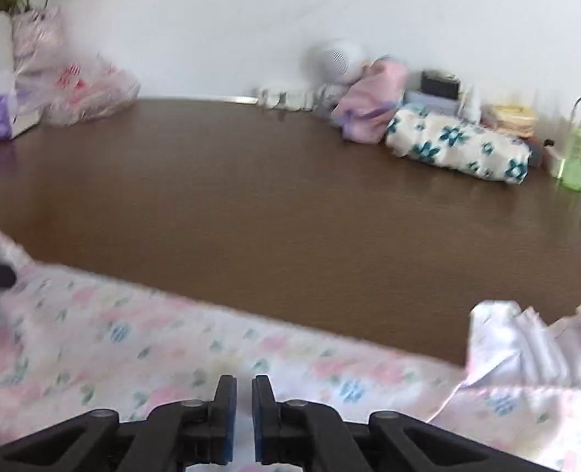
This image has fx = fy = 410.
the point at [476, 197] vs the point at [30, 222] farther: point at [476, 197]
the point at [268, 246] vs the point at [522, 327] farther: point at [268, 246]
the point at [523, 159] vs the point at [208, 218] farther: point at [523, 159]
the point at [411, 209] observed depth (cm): 36.1
